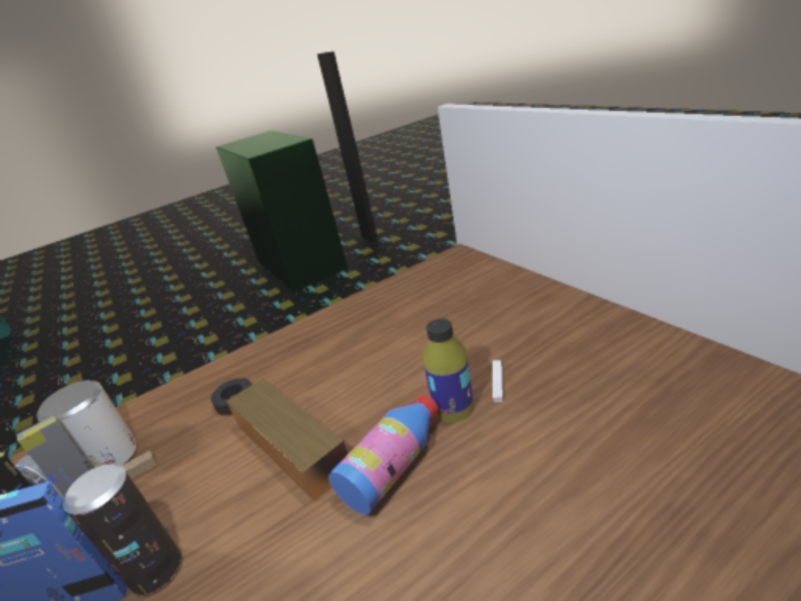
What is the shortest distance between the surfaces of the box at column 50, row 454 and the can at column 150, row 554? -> Roughly 13.5 cm.
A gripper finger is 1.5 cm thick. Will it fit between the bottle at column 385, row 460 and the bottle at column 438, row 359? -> No.
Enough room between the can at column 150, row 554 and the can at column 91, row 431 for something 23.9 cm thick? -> No.
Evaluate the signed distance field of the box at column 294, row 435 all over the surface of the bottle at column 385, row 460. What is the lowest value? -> Roughly 1.1 cm.
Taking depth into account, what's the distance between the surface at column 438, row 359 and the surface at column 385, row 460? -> Roughly 12.7 cm.
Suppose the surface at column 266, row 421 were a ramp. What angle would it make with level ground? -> Roughly 0°.
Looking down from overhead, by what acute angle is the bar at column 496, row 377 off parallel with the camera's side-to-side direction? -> Roughly 81°.
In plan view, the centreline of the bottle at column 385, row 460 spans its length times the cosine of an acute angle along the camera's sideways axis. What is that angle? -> Roughly 53°.
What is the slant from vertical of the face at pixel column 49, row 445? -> Roughly 0°.
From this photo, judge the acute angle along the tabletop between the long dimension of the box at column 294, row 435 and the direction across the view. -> Roughly 47°.
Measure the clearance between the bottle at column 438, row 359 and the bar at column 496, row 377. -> Roughly 2.4 cm.
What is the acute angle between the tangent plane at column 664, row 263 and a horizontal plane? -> Roughly 90°.
